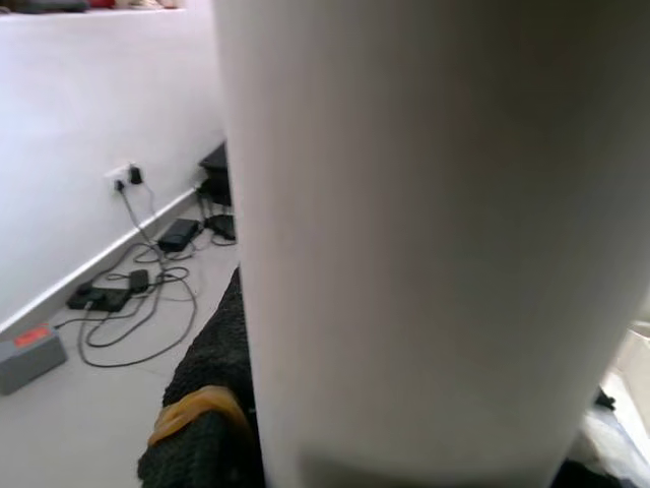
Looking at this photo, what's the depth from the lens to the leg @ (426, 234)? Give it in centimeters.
Roughly 4.6cm.
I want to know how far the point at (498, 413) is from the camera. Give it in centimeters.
Somewhere near 6.1cm.
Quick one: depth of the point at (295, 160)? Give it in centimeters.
I'd estimate 4.8cm.
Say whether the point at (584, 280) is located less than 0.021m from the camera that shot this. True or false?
false
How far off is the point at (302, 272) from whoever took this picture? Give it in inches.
2.1in, roughly.
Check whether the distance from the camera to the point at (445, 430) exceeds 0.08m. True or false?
false
